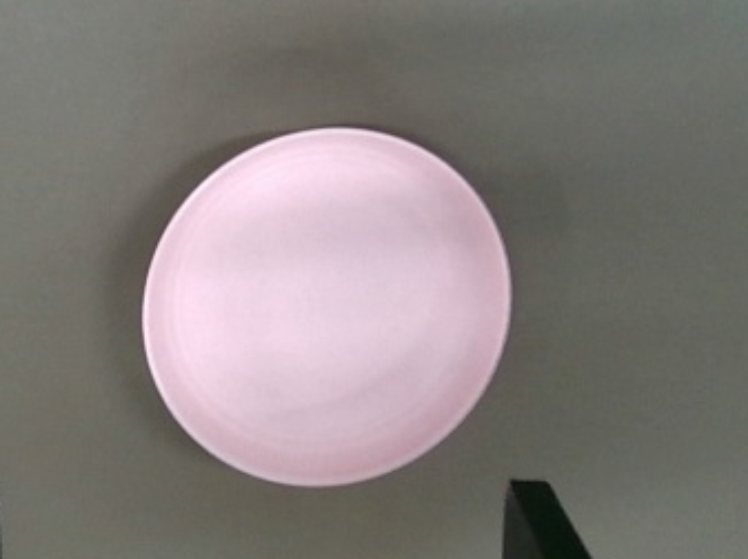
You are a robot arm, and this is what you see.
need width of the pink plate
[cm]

20.1 centimeters

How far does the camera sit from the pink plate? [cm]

47.9 centimeters

